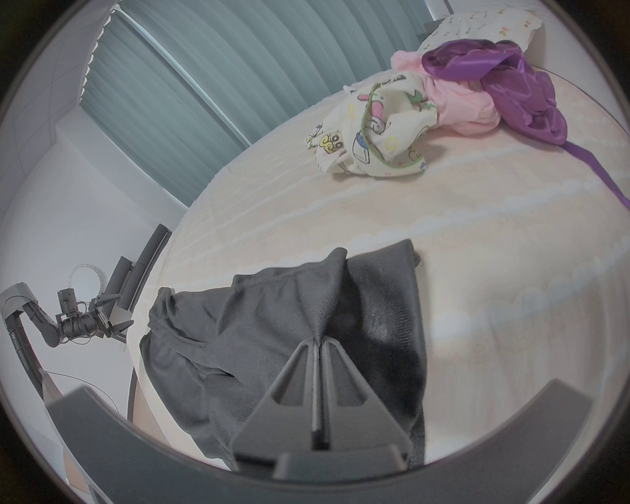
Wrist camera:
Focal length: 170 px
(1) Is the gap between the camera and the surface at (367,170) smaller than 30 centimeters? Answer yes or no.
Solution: Yes.
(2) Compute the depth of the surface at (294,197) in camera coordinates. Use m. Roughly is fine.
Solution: 0.26 meters.
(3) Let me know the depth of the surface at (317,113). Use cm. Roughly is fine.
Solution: 59 centimeters.
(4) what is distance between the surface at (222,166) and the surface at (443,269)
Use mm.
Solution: 2080 millimeters.
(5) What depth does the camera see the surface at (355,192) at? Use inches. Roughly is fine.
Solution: 7 inches.
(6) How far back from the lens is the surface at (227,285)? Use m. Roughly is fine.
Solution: 0.23 meters.
